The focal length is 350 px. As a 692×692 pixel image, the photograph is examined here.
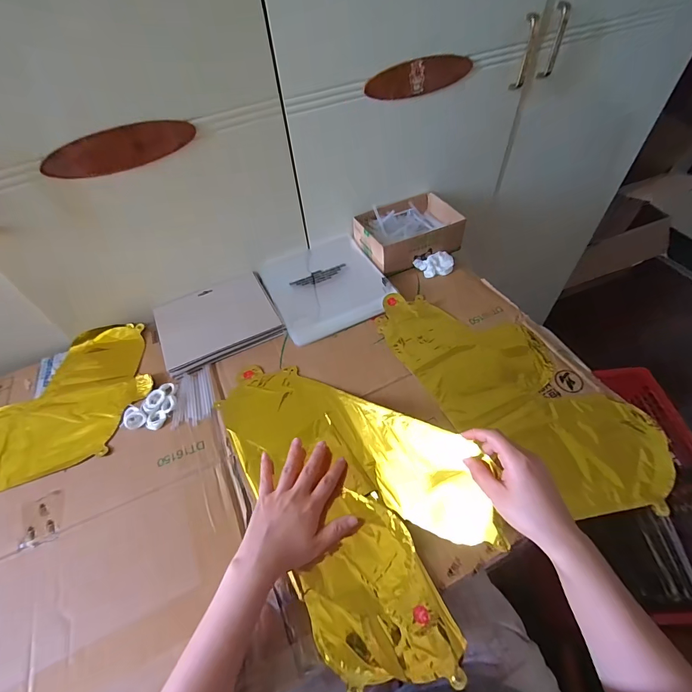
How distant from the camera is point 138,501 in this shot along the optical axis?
1.479ft

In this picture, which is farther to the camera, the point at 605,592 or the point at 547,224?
the point at 547,224

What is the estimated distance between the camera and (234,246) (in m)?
0.678

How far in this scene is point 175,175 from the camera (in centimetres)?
59.6

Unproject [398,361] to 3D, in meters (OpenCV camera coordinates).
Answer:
(0.082, 0.025, 0.555)

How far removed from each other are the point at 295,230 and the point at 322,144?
0.528 feet

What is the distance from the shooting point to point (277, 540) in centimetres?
36.7

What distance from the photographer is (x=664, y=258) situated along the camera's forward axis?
1628 millimetres

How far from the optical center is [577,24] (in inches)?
36.19

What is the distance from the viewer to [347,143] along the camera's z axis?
0.650 metres

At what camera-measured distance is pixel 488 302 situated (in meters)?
0.624

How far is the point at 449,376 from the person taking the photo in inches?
20.91

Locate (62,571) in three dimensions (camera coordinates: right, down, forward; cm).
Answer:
(-32.3, 25.7, 40.5)

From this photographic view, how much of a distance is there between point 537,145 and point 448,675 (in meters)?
1.240

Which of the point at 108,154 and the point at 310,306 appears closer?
the point at 108,154

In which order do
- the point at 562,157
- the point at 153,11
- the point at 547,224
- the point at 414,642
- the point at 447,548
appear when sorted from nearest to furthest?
the point at 414,642 → the point at 447,548 → the point at 153,11 → the point at 562,157 → the point at 547,224

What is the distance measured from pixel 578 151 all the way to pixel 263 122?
2.978ft

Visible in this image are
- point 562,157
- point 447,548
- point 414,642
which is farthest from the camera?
point 562,157

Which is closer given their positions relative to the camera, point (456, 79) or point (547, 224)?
point (456, 79)

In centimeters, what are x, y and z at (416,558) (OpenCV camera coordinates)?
(7.7, 23.4, 39.0)

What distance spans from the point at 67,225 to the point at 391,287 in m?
0.520

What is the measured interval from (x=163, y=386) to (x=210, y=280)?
226 millimetres

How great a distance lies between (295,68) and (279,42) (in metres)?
0.044
